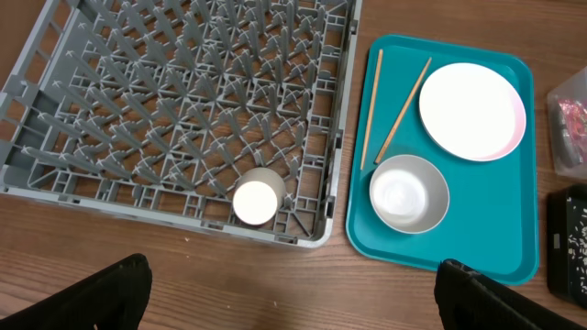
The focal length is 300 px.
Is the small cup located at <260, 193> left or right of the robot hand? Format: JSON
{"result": "left"}
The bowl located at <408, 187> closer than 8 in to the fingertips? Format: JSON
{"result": false}
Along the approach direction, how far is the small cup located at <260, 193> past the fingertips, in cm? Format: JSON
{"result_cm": 24.9}
